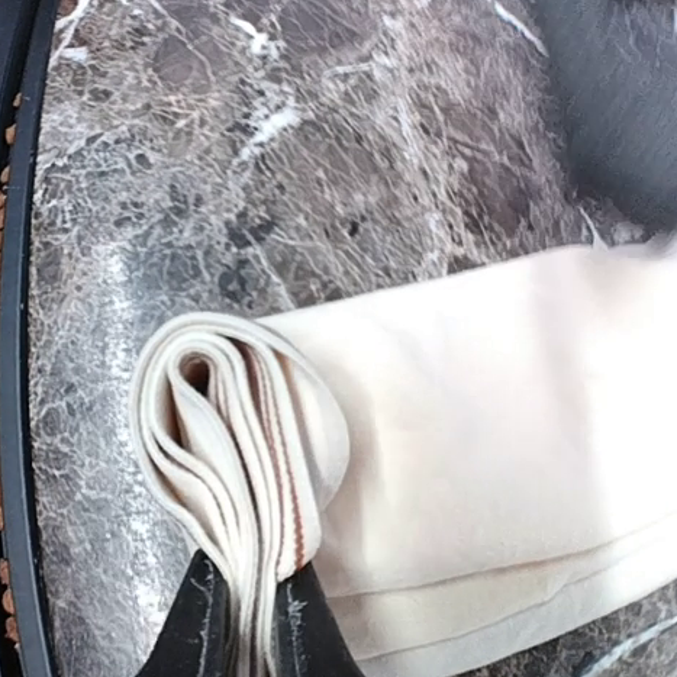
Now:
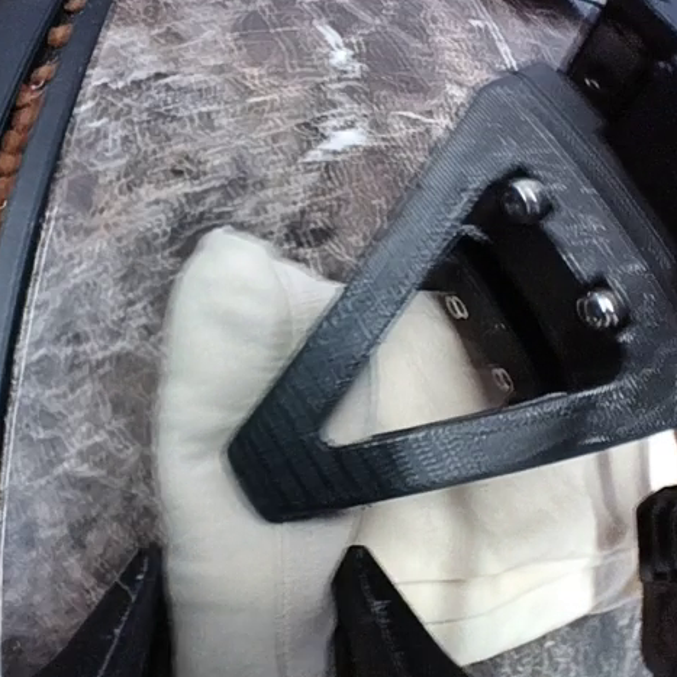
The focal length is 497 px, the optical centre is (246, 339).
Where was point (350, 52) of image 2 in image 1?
[266, 36]
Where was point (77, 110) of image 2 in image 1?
[36, 197]
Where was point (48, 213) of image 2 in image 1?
[31, 292]
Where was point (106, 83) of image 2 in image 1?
[54, 163]
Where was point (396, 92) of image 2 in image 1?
[323, 52]
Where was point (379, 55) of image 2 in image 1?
[296, 25]
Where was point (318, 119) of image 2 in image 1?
[247, 114]
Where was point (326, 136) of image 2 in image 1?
[257, 128]
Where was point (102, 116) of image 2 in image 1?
[56, 194]
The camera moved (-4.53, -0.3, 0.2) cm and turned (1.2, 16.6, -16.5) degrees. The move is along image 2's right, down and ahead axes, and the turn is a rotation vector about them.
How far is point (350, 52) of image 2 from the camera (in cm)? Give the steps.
Same point in image 1: (266, 36)
Lens distortion: too large to triangulate
Depth by eye ≈ 16.4 cm
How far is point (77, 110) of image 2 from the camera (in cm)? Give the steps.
Same point in image 1: (36, 197)
Lens distortion: too large to triangulate
Depth by eye ≈ 12.4 cm
